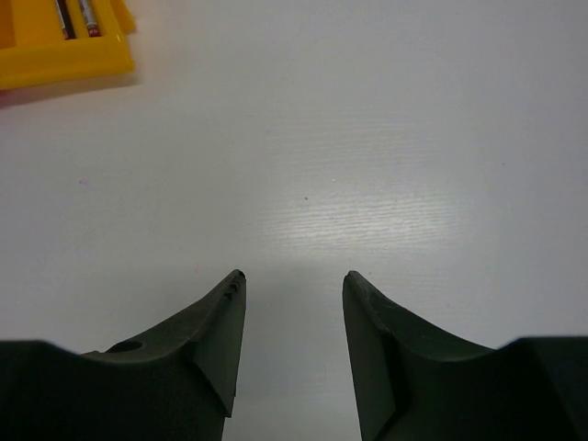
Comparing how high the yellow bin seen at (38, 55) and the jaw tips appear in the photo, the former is higher.
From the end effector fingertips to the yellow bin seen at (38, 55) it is 28.9 centimetres.
